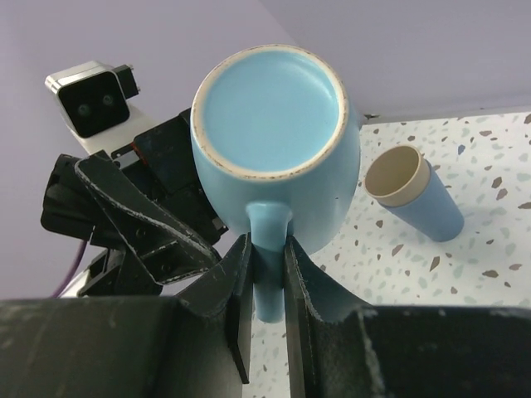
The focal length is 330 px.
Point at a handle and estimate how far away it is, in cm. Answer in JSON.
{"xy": [270, 217], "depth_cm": 11.8}
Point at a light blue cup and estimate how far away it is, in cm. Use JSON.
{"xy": [275, 132], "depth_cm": 11.4}
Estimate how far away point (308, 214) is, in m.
0.128
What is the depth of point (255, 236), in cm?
12.2
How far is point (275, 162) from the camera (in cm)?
11.0
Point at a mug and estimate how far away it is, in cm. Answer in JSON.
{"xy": [406, 186], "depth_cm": 41.0}
